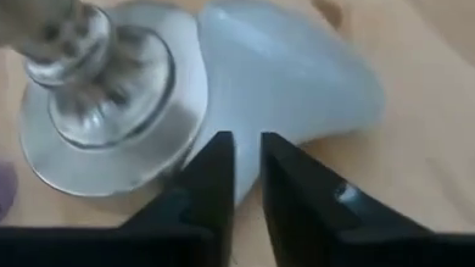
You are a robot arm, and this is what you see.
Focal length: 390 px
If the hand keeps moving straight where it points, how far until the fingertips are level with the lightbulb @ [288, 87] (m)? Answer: roughly 0.059 m
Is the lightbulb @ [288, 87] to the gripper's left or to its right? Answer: right
